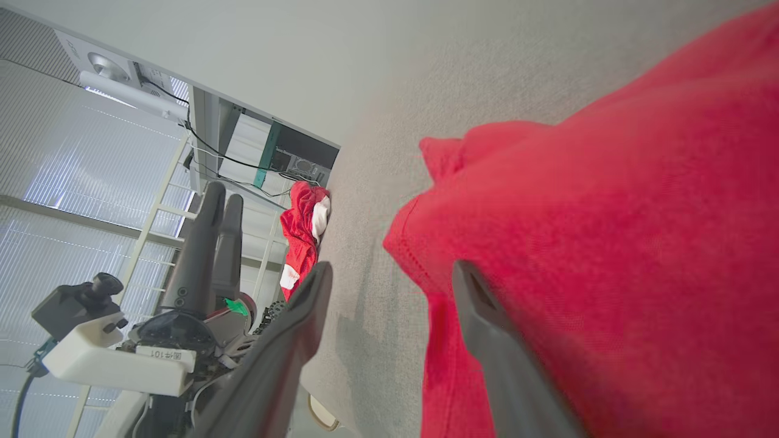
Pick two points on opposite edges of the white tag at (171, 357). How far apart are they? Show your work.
Physical size ~ 3.0 cm
Edges: (136, 350), (195, 362)
Apparent size = sqrt((195 - 136)**2 + (362 - 350)**2) = 60 px
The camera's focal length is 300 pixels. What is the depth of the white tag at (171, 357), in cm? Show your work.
Distance = focal length * physical size / apparent size = 300 * 3.0 / 60 = 15.0 cm
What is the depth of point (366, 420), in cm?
21.9
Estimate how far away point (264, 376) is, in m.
0.062
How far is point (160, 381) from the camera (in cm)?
14.8
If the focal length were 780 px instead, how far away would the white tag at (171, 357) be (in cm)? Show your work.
Distance = focal length * physical size / apparent size = 780 * 3.0 / 60 = 39.0 cm
